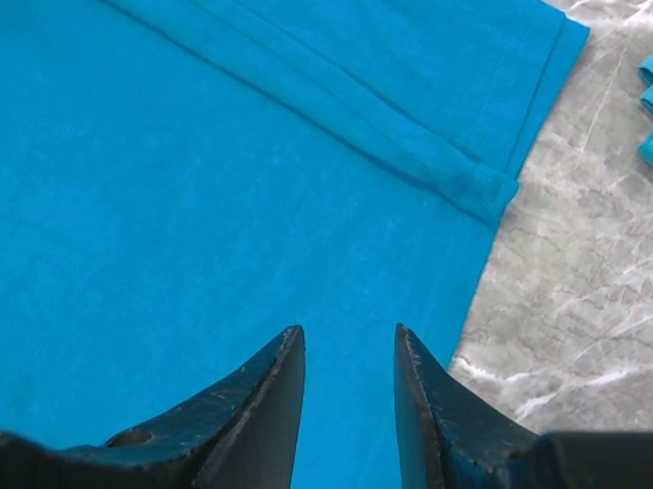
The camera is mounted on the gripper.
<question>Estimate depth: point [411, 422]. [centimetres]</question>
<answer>9.8 centimetres</answer>
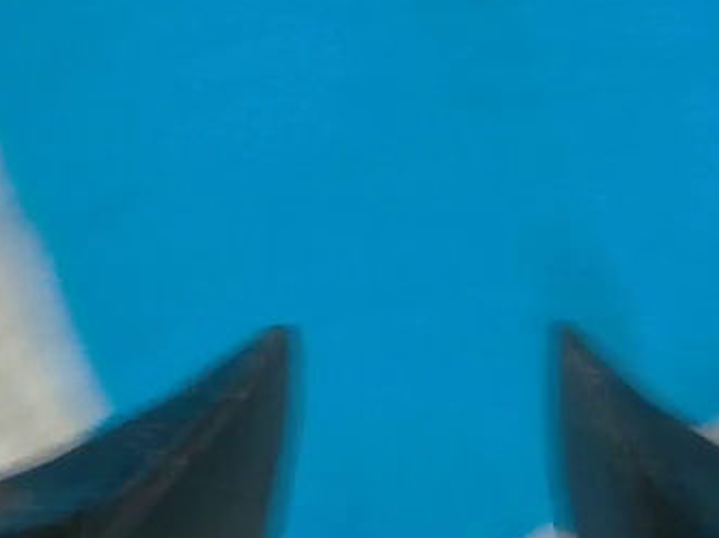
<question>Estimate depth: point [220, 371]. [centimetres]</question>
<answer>12.4 centimetres</answer>
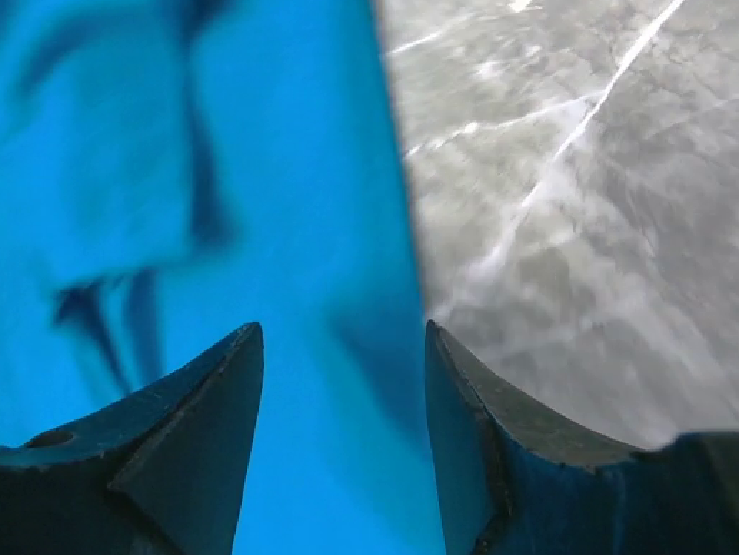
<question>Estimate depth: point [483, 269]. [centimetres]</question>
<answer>15.2 centimetres</answer>
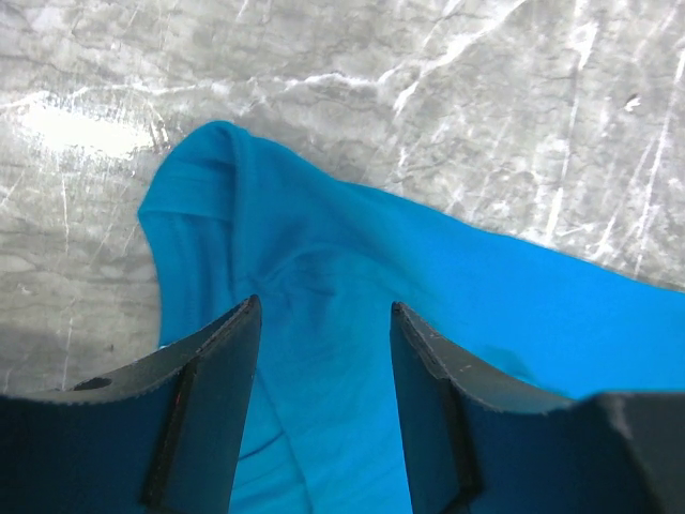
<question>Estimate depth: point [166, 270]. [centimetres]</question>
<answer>20.6 centimetres</answer>
